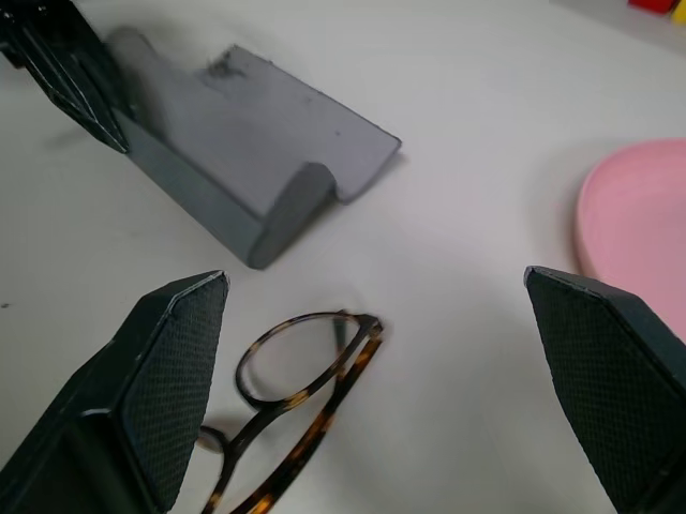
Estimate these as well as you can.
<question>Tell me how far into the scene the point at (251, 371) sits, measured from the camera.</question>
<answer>18cm</answer>
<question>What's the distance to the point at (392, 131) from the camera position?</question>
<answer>28cm</answer>
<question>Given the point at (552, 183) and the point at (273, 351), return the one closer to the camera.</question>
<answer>The point at (273, 351)</answer>
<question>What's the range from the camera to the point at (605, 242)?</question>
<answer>22cm</answer>
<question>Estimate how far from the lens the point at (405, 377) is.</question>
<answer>18cm</answer>
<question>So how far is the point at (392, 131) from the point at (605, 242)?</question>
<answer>14cm</answer>
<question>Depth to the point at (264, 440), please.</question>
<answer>16cm</answer>
